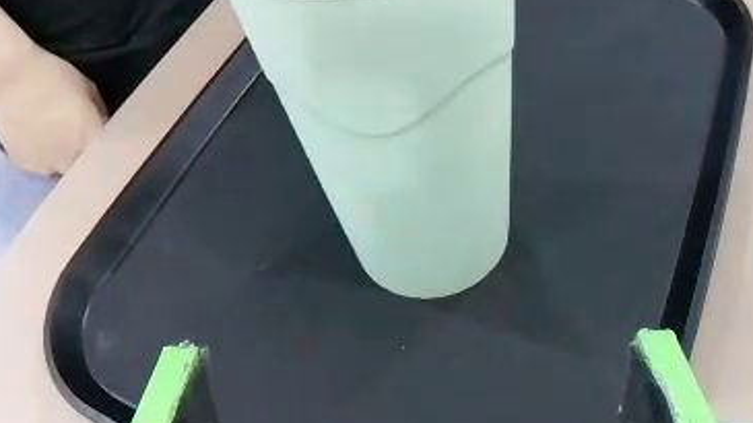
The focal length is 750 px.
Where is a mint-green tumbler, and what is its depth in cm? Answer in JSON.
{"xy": [405, 19], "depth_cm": 18.1}
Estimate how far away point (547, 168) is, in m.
0.333
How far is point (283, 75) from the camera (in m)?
0.205
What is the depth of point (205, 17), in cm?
45.5
